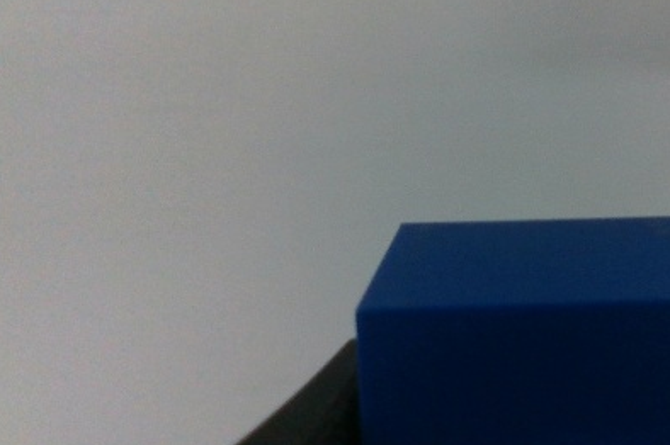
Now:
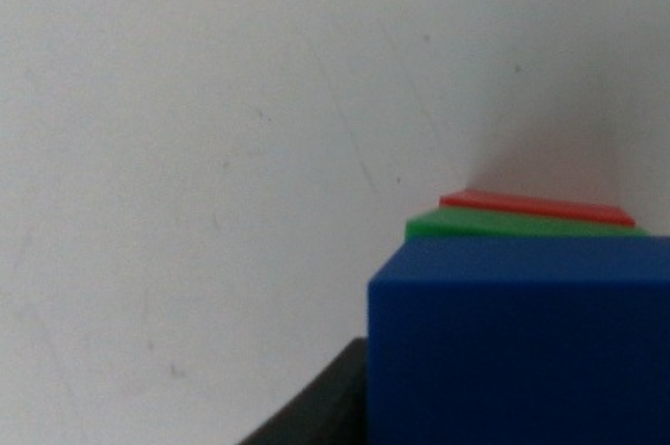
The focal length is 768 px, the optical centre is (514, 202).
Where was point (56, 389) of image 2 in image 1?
out of view
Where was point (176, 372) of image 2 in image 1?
out of view
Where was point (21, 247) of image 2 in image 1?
out of view
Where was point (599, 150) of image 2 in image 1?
out of view
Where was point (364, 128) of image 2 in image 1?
out of view
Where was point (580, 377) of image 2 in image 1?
moved
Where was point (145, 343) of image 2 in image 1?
out of view
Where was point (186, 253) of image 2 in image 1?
out of view
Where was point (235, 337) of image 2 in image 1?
out of view
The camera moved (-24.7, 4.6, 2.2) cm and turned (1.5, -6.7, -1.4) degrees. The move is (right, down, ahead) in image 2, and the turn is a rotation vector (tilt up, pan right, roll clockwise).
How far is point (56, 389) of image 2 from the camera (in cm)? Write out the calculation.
Same point in image 1: out of view, so can't triangulate
Depth ≈ 25.1 cm
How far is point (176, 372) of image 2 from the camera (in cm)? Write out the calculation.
Same point in image 1: out of view, so can't triangulate
Depth ≈ 25.0 cm
